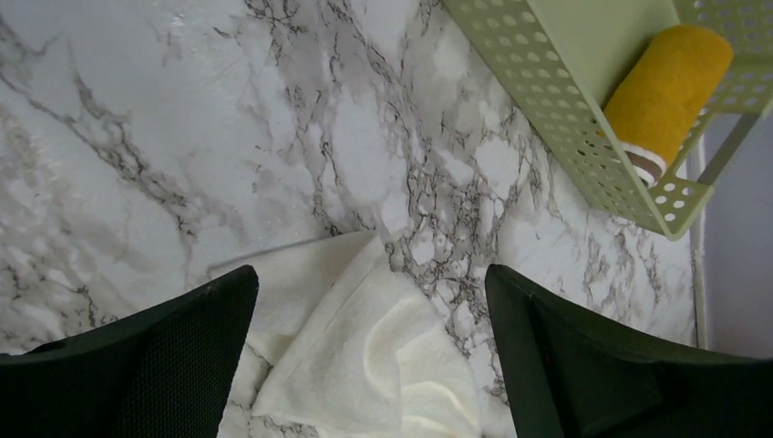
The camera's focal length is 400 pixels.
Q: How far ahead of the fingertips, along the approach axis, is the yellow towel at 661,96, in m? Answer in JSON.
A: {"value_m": 0.213}
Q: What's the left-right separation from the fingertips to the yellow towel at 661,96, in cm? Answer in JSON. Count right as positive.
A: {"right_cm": 24.0}
